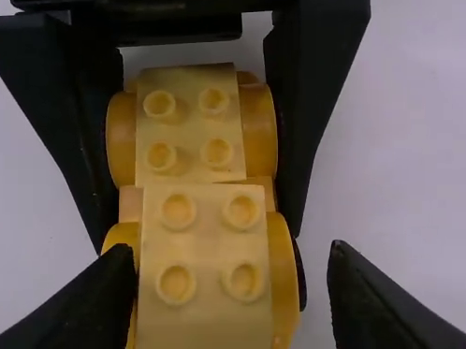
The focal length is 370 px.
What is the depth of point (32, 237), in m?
0.135
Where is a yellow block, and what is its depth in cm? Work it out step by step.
Position in the image: (205, 283)
Opposite edges: (140, 266), (269, 266)
Apparent size = 269 - 140 = 129 px
Physical size ≈ 3.2 cm
Depth = focal length · physical size / apparent size = 370 · 3.2 / 129 = 9.2 cm
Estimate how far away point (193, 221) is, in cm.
9.4
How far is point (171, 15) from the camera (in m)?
0.108
